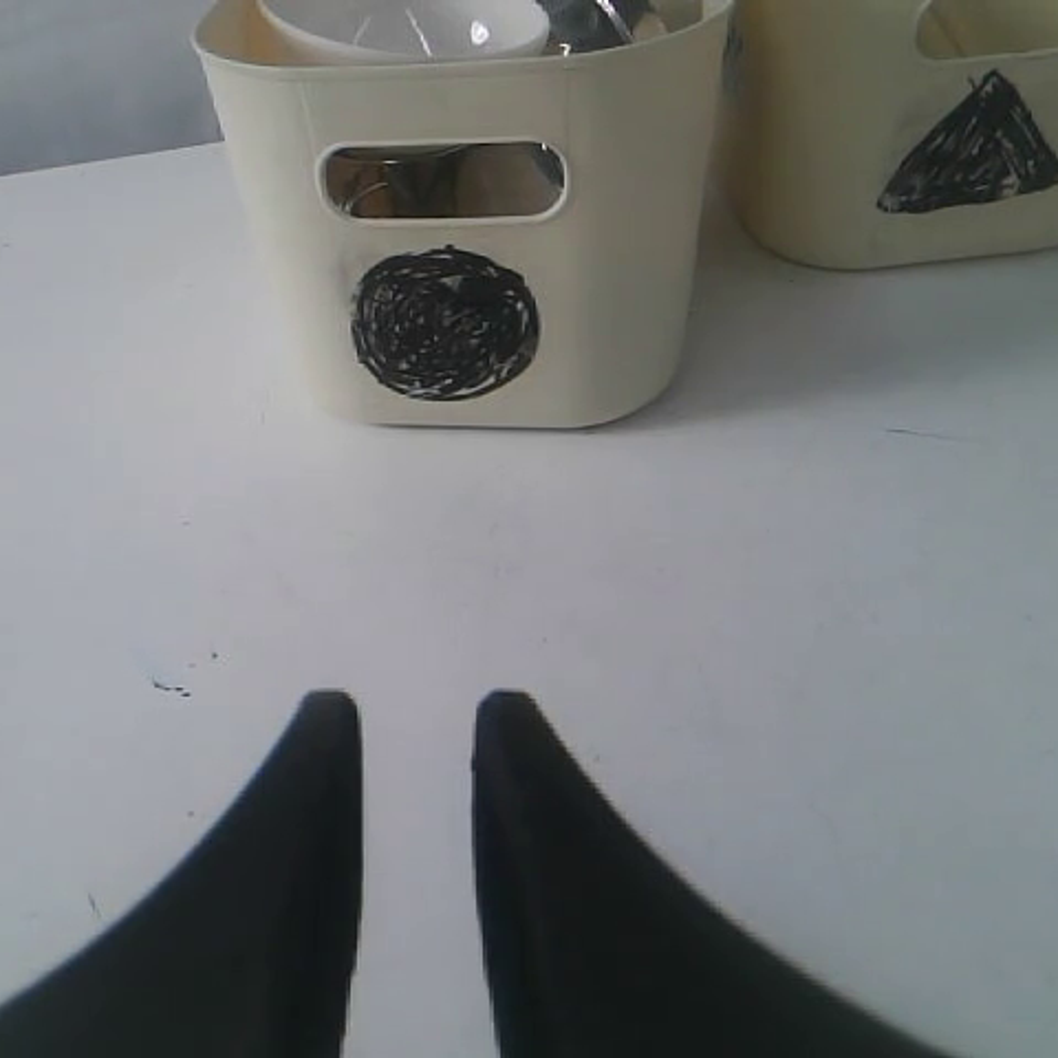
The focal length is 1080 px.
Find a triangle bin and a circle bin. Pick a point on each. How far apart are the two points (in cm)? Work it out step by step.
Triangle bin: pixel (979, 155), depth ~ 45.8 cm
Circle bin: pixel (450, 331), depth ~ 40.0 cm
Offset in the image plane ~ 23.8 cm
Depth offset = 45.8 - 40.0 = 5.8 cm
Straight-line distance = sqrt(offset in the image plane**2 + depth offset**2) = sqrt(23.8**2 + 5.8**2) = 24.5 cm
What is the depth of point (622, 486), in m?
0.41
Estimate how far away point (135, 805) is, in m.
0.32
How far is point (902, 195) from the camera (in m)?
0.47
